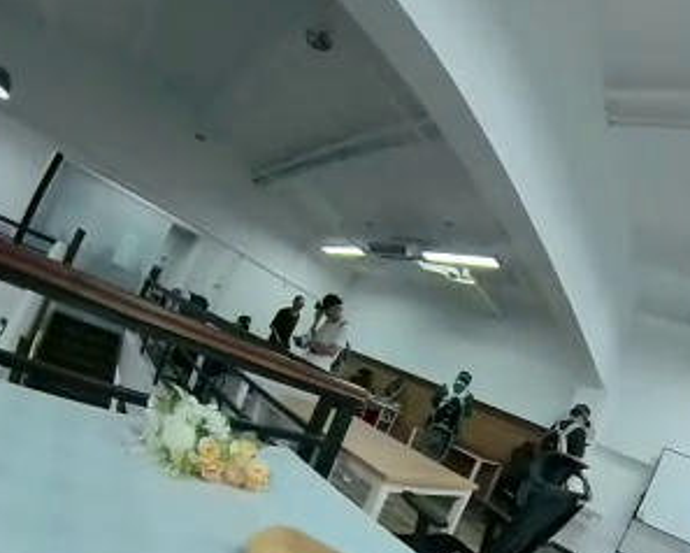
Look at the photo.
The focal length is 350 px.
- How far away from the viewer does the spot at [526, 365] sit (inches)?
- 166.9 in
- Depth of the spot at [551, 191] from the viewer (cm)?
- 182.6 cm
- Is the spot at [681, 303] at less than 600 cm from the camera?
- Yep
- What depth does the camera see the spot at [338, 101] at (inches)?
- 159.9 in
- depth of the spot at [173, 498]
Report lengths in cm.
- 48.5 cm
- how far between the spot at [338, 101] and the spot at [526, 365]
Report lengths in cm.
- 396.8 cm
